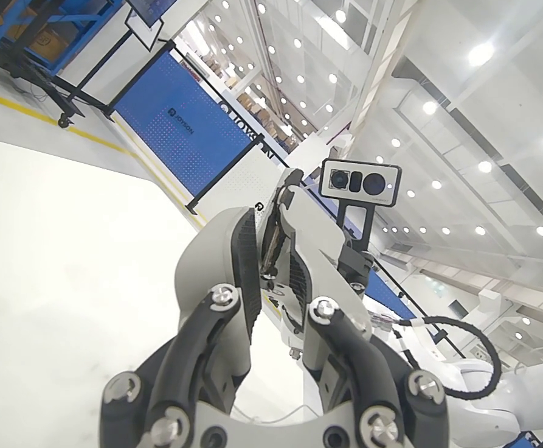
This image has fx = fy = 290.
pixel 421,269 vs pixel 148,145 nearer: pixel 148,145
more remote of pixel 429,62 and pixel 306,7: pixel 306,7
which farther pixel 271,420 vs pixel 343,126: pixel 343,126
pixel 492,277 distance from lens: 6.28 m
distance pixel 429,62 to pixel 148,145: 4.18 m
